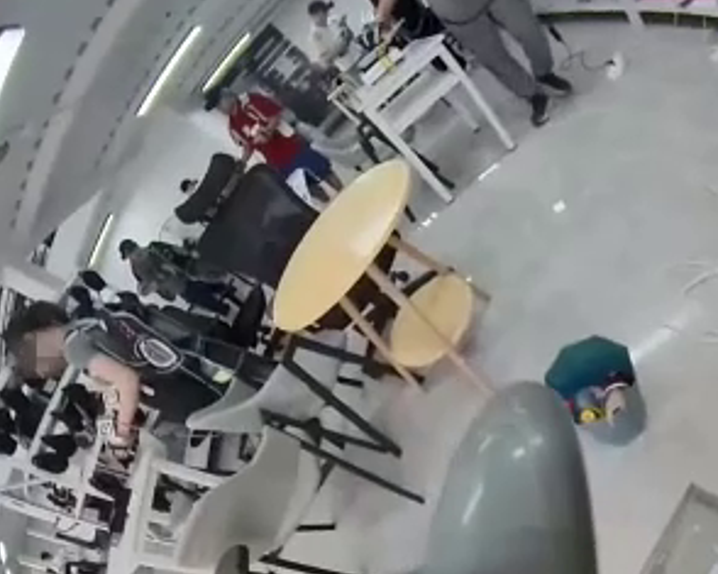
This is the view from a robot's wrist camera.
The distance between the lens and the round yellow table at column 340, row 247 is 1.09 m.
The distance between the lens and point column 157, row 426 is 2.20 m.
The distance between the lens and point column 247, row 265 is 1.79 m.
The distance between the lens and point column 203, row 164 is 5.86 m.
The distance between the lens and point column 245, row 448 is 2.51 m.
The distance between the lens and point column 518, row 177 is 1.94 m.
